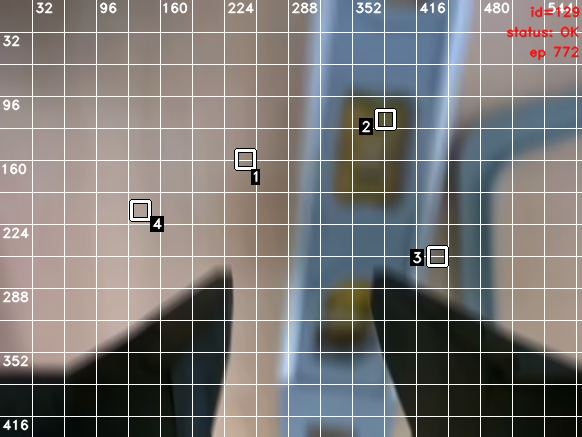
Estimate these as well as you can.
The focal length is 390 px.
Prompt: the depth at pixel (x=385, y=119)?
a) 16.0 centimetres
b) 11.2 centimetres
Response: b) 11.2 centimetres

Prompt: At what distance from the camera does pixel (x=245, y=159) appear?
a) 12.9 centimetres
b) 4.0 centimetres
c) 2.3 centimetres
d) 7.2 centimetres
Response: a) 12.9 centimetres

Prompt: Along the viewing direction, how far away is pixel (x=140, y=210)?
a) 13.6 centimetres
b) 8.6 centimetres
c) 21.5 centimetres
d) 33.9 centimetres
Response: a) 13.6 centimetres

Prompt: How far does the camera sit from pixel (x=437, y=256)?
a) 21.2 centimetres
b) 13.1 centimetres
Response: b) 13.1 centimetres

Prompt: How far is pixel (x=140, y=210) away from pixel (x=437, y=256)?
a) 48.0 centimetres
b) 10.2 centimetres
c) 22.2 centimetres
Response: b) 10.2 centimetres

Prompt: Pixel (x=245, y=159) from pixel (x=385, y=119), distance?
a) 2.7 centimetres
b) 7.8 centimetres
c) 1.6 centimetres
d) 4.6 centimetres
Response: d) 4.6 centimetres

